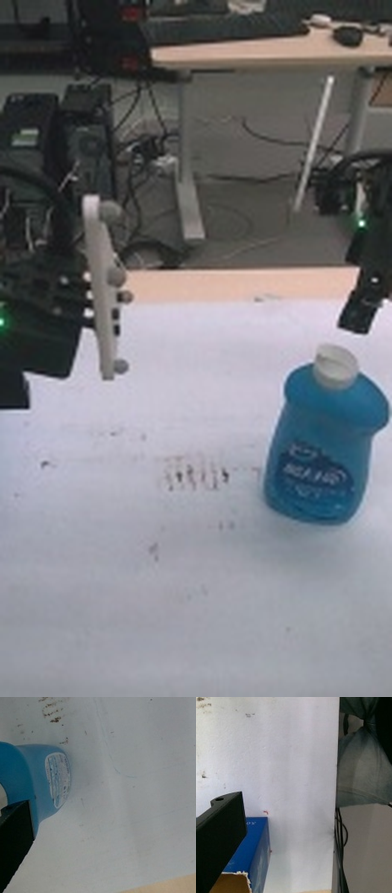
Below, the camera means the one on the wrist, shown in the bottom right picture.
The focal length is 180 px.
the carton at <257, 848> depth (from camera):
296 mm.
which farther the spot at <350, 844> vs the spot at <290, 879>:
The spot at <350, 844>.
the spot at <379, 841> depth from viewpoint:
1128 mm.
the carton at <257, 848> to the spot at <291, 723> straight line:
224 mm.
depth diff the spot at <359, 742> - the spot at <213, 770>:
98 mm.
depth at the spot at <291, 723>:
337 mm.
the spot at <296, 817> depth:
396 mm.
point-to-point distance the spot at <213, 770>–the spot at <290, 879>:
301 mm.
